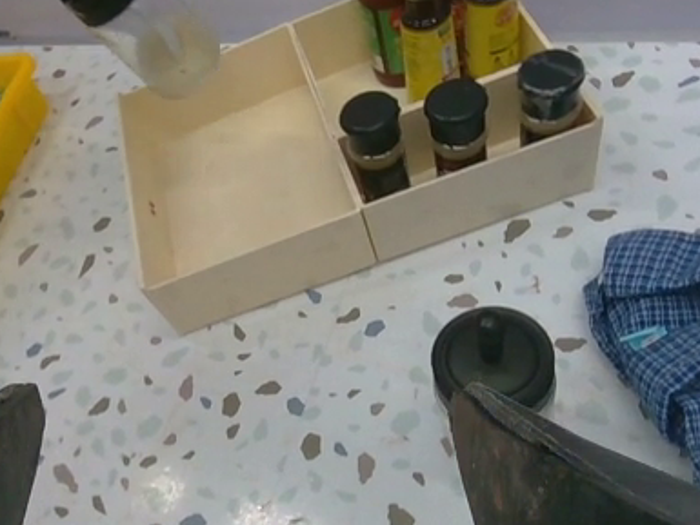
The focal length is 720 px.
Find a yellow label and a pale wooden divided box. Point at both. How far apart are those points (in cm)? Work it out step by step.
Yellow label: at (491, 22), depth ≈ 51.6 cm
Pale wooden divided box: at (248, 211), depth ≈ 61.7 cm
Offset in the image plane ≈ 21.6 cm
Depth offset = 61.7 - 51.6 = 10.1 cm
Distance = √(offset in the image plane² + depth offset²) = √(21.6² + 10.1²) = 23.8 cm
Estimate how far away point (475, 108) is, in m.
0.458
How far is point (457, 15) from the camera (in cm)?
52.8
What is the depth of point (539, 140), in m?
0.486
